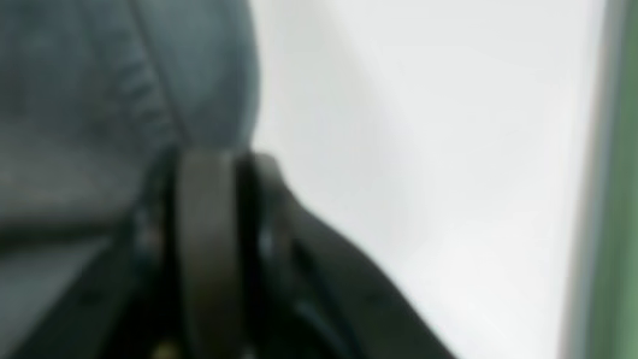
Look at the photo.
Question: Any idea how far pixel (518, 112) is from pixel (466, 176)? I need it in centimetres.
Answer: 2.1

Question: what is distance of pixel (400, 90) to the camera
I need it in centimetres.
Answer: 16.5

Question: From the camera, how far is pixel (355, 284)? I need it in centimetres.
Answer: 8.5

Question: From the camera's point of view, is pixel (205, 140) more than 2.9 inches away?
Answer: Yes

